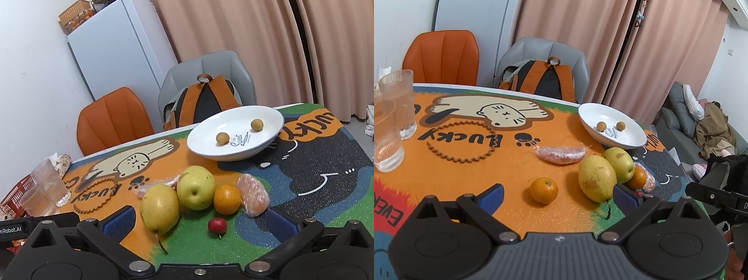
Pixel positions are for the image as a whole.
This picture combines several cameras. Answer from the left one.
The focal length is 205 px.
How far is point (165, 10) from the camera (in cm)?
123.3
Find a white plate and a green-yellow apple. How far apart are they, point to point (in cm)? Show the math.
White plate: pixel (272, 120), depth ≈ 40.6 cm
Green-yellow apple: pixel (196, 187), depth ≈ 26.9 cm
Gap in the image plane ≈ 19.7 cm
Depth gap = 40.6 - 26.9 = 13.7 cm
Total distance = sqrt(gap in the image plane^2 + depth gap^2) = sqrt(19.7^2 + 13.7^2) = 24.0 cm
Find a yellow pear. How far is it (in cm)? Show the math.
Location: (159, 207)
Opposite edges: (139, 210), (176, 223)
Size in the image = sqrt((176 - 139)^2 + (223 - 210)^2) = 39 px
Real size ≈ 5.5 cm
Distance from the camera = focal length * real size / size in the image = 205 * 5.5 / 39 = 28.9 cm
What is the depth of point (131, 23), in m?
0.934
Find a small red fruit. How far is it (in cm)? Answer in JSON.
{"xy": [217, 225], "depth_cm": 24.4}
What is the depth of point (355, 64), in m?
1.162
